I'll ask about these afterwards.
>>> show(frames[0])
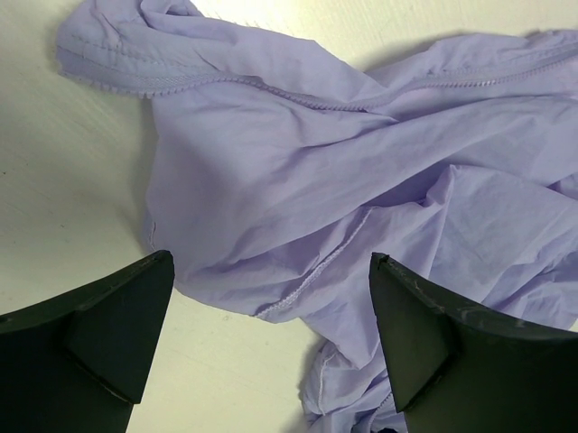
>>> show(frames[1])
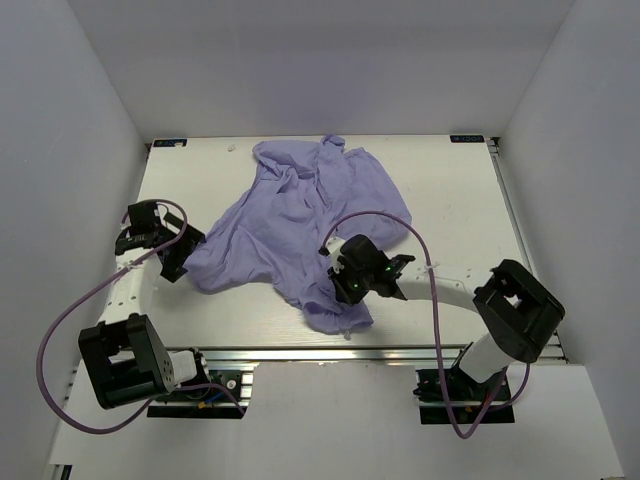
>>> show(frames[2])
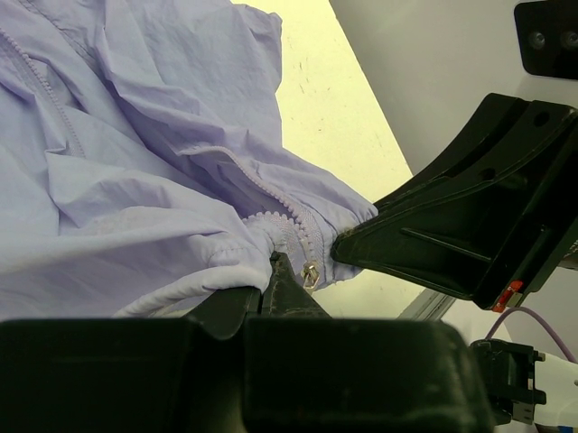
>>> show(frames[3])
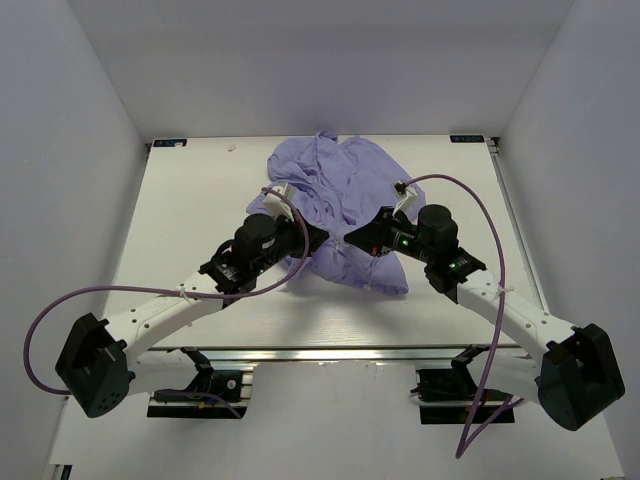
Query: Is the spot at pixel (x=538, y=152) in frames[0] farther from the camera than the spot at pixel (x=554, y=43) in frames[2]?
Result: yes
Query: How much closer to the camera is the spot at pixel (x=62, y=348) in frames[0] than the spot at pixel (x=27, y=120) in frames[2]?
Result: 20.1 cm
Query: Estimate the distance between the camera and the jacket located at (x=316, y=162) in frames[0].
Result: 21.1 cm
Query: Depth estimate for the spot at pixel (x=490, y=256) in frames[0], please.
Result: 25.1 cm
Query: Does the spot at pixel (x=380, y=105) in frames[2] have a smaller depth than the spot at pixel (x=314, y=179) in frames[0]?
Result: no
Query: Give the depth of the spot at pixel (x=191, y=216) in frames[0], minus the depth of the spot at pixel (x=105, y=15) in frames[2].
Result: -14.1 cm
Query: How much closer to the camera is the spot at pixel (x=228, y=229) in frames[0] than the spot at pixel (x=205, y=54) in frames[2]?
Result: 17.9 cm
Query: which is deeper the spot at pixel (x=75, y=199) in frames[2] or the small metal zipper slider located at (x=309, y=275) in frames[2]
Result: the spot at pixel (x=75, y=199) in frames[2]
